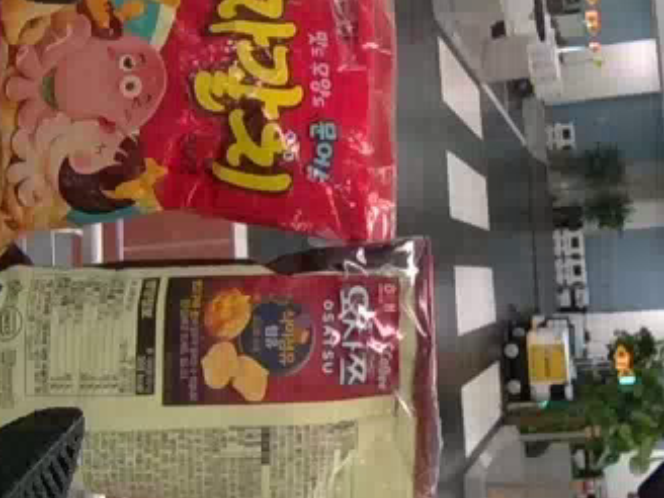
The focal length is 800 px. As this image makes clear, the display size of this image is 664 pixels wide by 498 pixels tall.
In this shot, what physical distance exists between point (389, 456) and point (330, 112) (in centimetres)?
17.9

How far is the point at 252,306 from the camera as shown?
394 millimetres

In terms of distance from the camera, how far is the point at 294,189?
403mm

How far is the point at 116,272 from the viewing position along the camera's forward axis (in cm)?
40.2

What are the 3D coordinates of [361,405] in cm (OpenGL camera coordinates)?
(1.5, -7.8, -40.4)

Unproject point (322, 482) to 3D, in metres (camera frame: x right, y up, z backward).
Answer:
(-0.004, -0.116, -0.404)

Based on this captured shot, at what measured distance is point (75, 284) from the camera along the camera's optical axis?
1.307 feet

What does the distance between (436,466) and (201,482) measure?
0.12 m

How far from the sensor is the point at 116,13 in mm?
398

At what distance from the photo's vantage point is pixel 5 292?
404 millimetres

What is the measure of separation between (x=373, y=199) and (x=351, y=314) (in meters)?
0.06

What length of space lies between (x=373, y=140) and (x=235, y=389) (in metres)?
0.14

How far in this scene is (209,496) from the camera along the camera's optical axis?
1.305ft

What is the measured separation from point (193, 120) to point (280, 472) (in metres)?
0.18

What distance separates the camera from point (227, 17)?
1.319ft

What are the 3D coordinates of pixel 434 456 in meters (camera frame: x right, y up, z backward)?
(0.055, -0.111, -0.432)

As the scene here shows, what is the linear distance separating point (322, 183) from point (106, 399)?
14.5 cm

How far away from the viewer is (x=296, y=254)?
0.41 m
